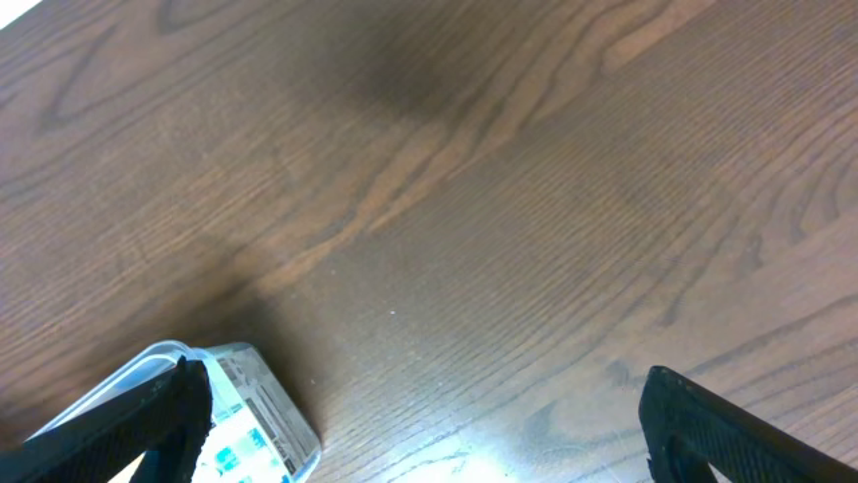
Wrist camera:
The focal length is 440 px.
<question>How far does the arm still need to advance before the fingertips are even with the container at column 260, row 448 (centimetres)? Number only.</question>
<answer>12</answer>
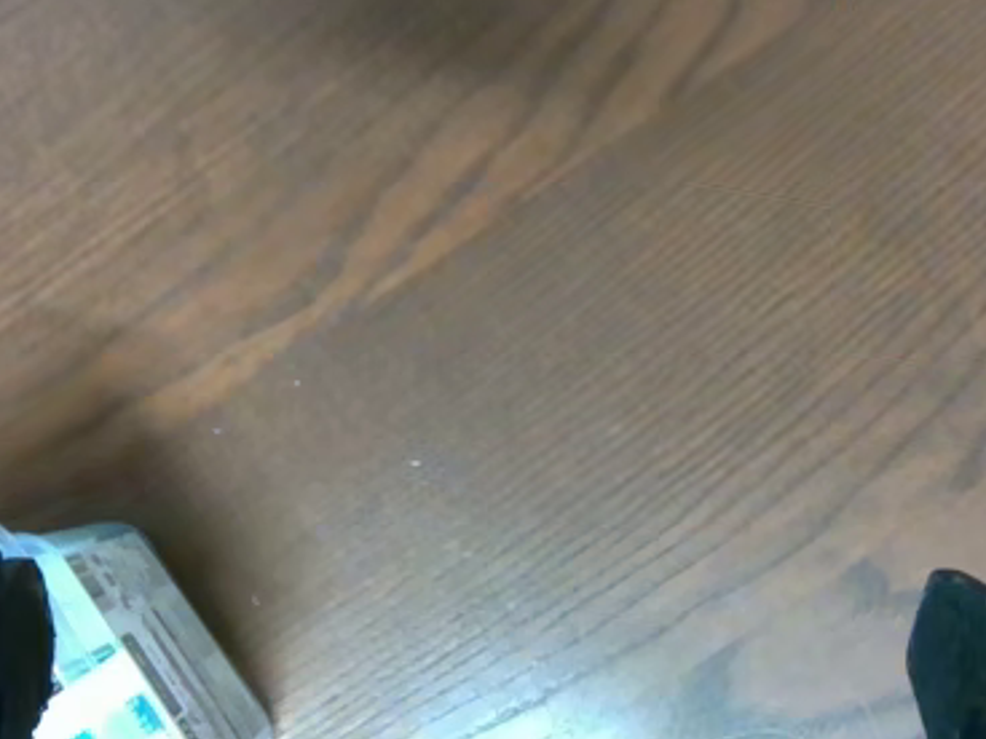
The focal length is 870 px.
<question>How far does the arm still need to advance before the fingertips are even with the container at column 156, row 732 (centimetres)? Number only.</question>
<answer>12</answer>
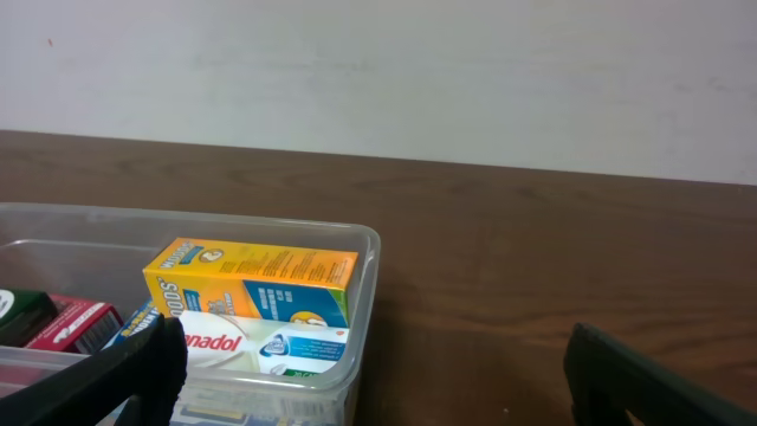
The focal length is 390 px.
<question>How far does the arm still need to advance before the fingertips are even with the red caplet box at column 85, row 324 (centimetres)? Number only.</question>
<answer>13</answer>
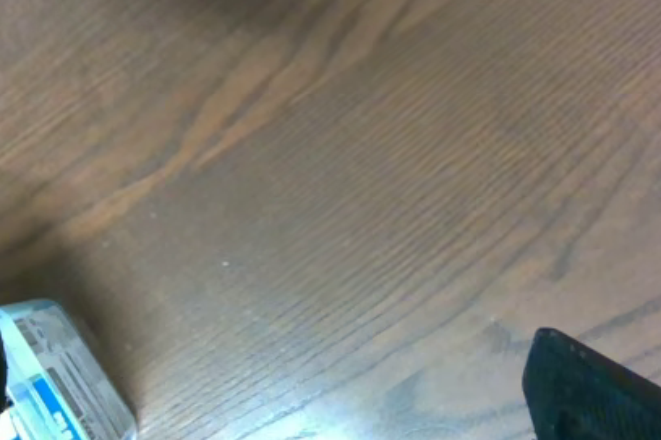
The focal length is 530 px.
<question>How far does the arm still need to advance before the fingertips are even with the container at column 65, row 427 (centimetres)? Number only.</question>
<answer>12</answer>
